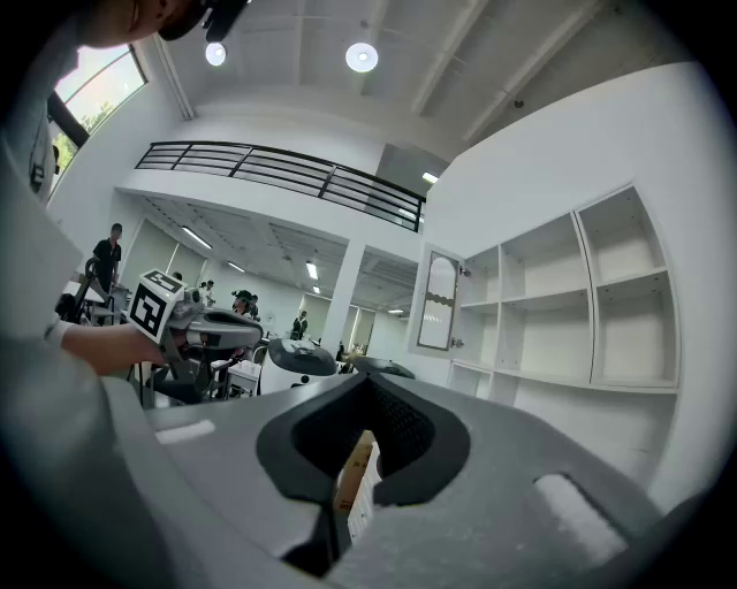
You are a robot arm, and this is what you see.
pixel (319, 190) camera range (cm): 218
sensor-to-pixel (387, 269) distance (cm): 283
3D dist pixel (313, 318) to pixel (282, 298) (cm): 103
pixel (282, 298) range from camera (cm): 439
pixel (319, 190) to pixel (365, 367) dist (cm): 229
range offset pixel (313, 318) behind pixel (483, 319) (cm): 332
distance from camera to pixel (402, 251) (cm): 216
